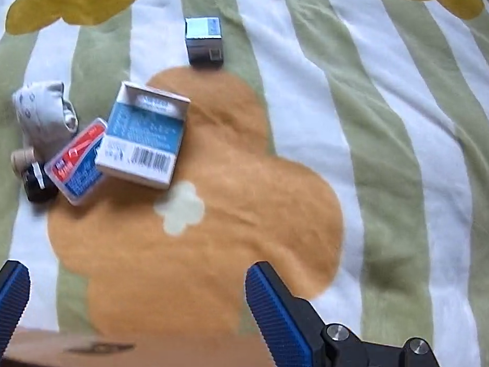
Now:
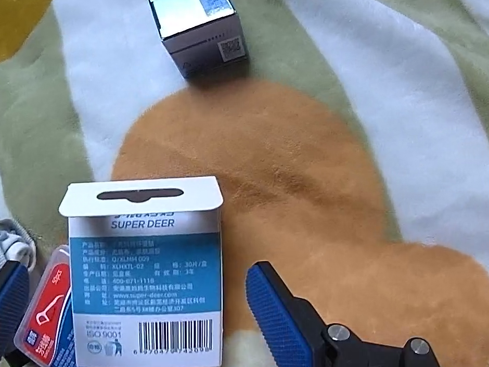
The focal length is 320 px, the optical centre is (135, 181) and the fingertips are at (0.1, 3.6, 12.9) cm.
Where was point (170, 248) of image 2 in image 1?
[161, 119]
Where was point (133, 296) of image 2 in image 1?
[137, 134]
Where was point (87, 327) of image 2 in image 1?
[109, 143]
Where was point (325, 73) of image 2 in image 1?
[256, 76]
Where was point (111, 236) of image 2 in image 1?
[135, 106]
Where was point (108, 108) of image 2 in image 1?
[147, 63]
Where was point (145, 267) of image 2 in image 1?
[146, 123]
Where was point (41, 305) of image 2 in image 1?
[76, 144]
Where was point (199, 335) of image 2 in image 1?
[162, 163]
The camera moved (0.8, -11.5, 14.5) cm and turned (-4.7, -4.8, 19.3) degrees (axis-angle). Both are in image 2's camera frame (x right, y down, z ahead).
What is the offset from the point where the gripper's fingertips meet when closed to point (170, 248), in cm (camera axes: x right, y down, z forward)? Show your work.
In image 1: (161, 119)
Lens distortion: small
Without the rotation = (161, 119) rotated by (4.7, 4.8, -19.3) degrees = (161, 81)
Parallax in y = 81 - 248 = -167 px
Pixels from centre = 81 - 181 = -100 px
Depth = (focal length * move down - pixels from centre * move ahead) / parallax = (320 * (-11.5) - (-100) * 14.5) / (-167) = (-3680 - (-1450)) / (-167) = -2230 / (-167) = 13.4 cm
Right of the camera = (x - centre x) * depth / focal length = (170 - 135) * 13.4 / 320 = 1.5 cm
Down from the camera = (y - centre y) * depth / focal length = (248 - 181) * 13.4 / 320 = 2.8 cm
Offset = (right, down, depth) - fingertips = (1.5, 2.8, 13.4) - (0.1, 3.6, 12.9) = (1.4, -0.8, 0.5) cm
If I closed now, would that point be between the fingertips? maybe
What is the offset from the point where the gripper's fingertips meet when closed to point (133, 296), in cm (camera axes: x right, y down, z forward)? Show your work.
In image 1: (137, 134)
Lens distortion: small
Without the rotation = (137, 134) rotated by (4.7, 4.8, -19.3) degrees = (143, 105)
Parallax in y = 105 - 296 = -191 px
Pixels from centre = 105 - 181 = -76 px
Depth = (focal length * move down - pixels from centre * move ahead) / parallax = (320 * (-11.5) - (-76) * 14.5) / (-191) = (-3680 - (-1102)) / (-191) = -2578 / (-191) = 13.5 cm
Right of the camera ~ -0.1 cm
Down from the camera ~ 5.1 cm
Offset = (right, down, depth) - fingertips = (-0.1, 5.1, 13.5) - (0.1, 3.6, 12.9) = (-0.2, 1.5, 0.6) cm
If I closed now, would that point be between the fingertips? maybe
